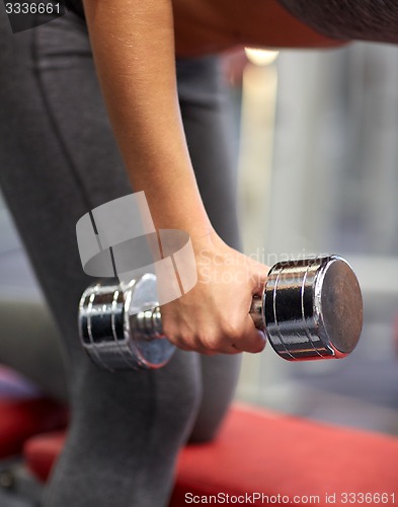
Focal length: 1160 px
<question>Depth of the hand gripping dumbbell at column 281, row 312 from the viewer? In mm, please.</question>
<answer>841 mm</answer>
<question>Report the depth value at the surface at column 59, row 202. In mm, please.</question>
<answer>1040 mm</answer>
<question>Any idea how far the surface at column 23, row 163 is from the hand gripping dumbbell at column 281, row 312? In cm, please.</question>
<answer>32.0 cm</answer>
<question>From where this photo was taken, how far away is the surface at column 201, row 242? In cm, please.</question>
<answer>89.4 cm</answer>
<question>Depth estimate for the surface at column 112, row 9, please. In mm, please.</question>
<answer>873 mm</answer>
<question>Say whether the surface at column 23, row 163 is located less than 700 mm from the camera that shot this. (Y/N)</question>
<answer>N</answer>
